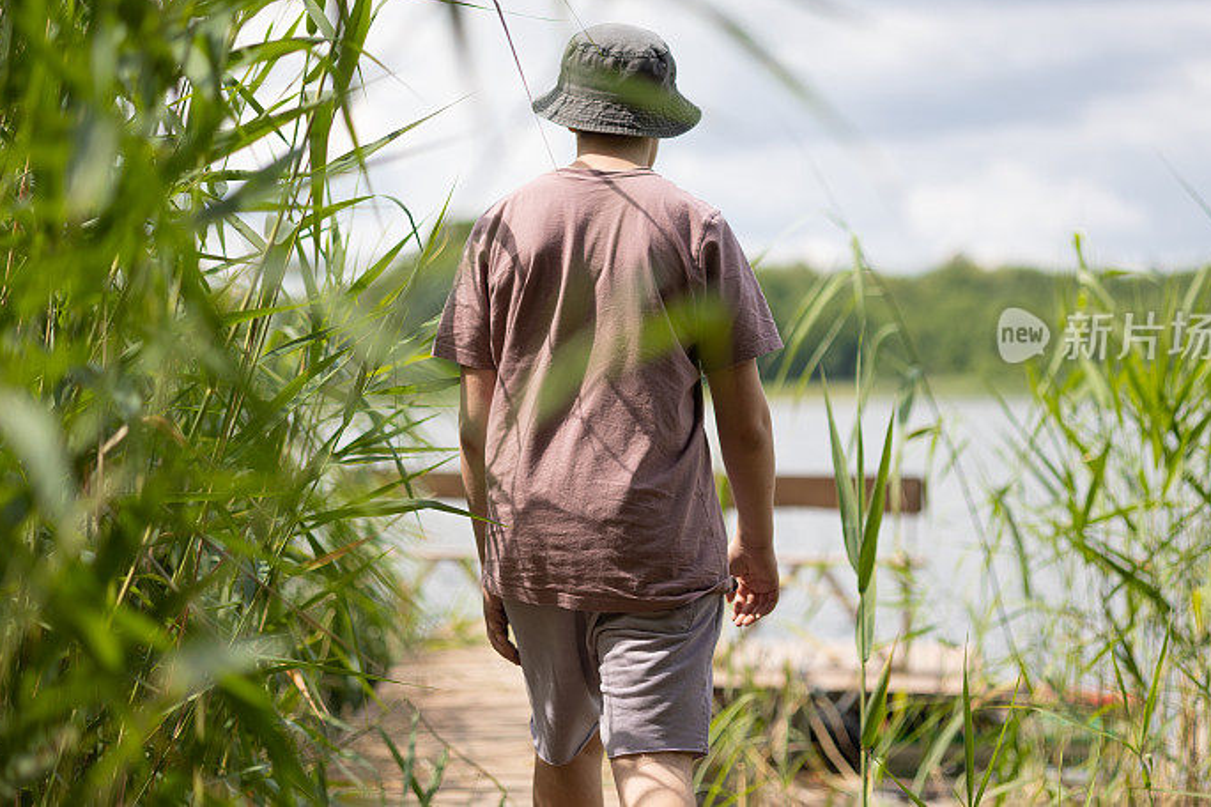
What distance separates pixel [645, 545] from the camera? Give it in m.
about 3.49 metres
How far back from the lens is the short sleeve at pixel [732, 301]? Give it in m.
about 3.49 metres
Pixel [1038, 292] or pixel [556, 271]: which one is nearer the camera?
pixel [556, 271]
